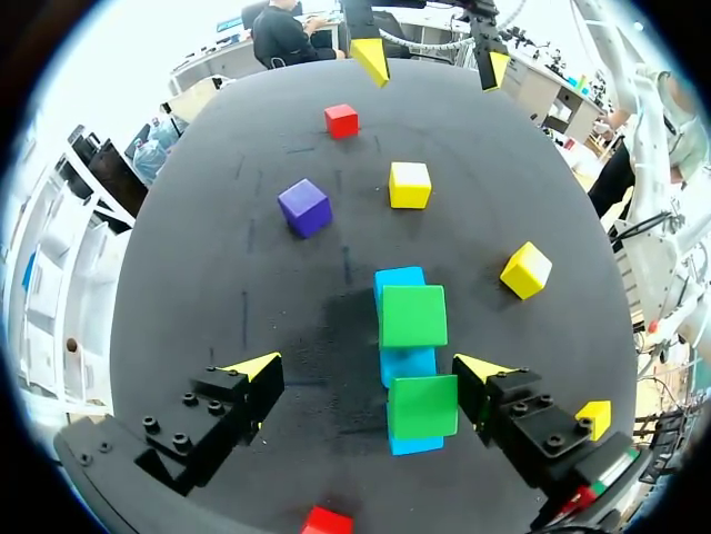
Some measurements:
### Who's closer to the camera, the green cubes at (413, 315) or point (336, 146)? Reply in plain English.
Looks like the green cubes at (413, 315).

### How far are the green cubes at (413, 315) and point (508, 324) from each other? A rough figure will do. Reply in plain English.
Approximately 11 centimetres.

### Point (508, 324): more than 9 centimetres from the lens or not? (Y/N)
Y

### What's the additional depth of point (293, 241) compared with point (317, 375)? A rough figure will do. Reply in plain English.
Something like 4 centimetres.

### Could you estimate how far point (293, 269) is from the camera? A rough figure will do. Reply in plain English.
That's 18 centimetres.

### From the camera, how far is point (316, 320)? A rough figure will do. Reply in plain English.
It's roughly 16 centimetres from the lens.

